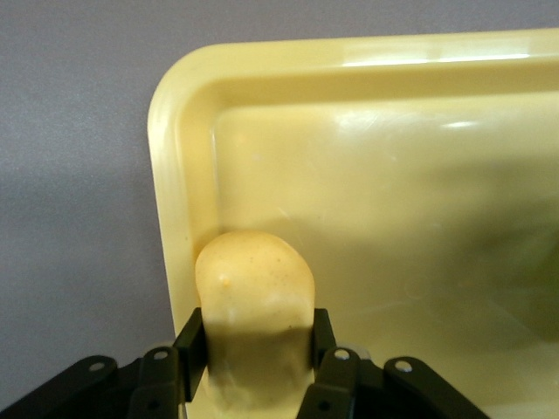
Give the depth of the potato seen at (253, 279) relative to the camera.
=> About 13.5 centimetres
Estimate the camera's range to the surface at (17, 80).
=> About 17.2 centimetres
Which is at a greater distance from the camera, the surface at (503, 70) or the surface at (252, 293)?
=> The surface at (503, 70)
